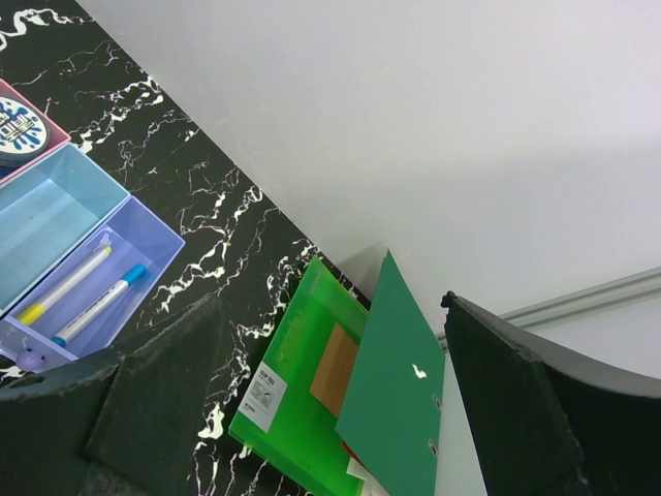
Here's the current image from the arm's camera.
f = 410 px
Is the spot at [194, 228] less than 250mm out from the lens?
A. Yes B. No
B.
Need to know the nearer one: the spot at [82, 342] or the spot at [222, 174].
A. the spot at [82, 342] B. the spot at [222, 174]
A.
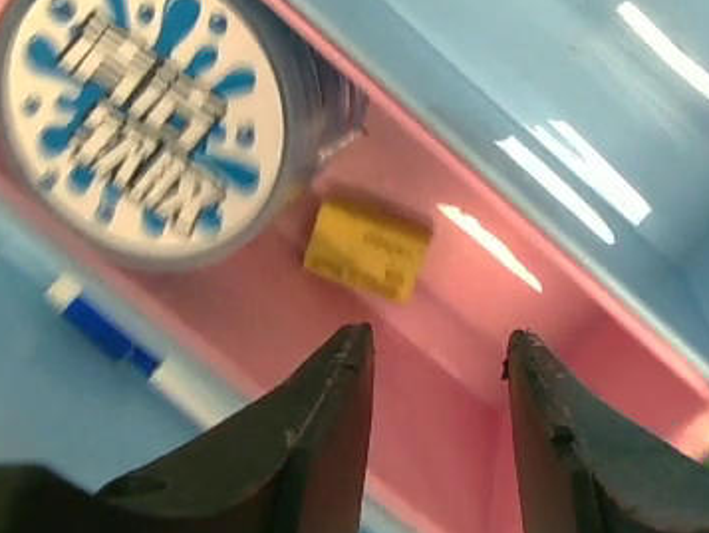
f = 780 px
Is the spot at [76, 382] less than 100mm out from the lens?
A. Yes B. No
B.
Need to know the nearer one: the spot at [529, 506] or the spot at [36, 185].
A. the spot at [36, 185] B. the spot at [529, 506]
B.
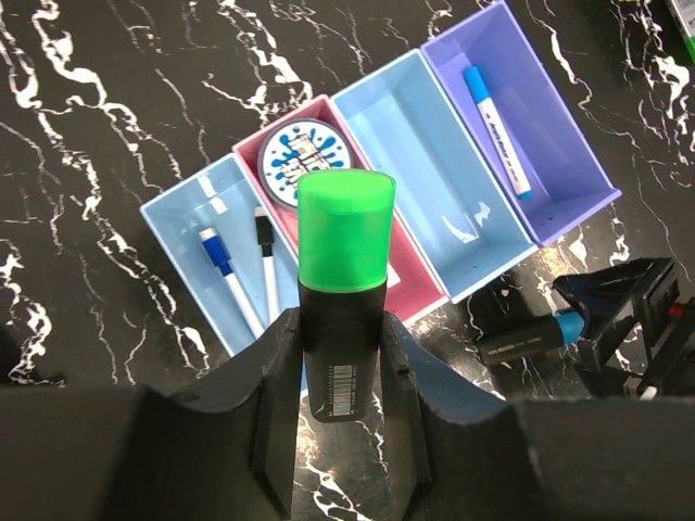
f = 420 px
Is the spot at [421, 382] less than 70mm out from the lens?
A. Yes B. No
B.
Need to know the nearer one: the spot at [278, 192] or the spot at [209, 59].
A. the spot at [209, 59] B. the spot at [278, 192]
B.
